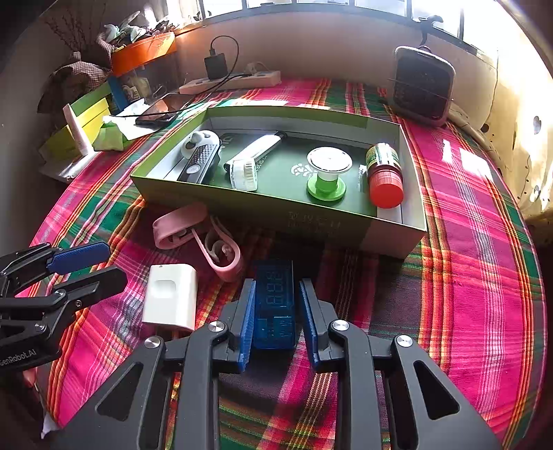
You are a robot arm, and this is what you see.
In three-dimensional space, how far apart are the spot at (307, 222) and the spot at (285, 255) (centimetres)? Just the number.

2.7

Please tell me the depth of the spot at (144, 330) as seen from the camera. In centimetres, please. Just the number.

11.5

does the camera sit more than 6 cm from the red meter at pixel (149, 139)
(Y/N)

not in view

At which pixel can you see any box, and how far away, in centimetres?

(242, 208), 14.4 cm

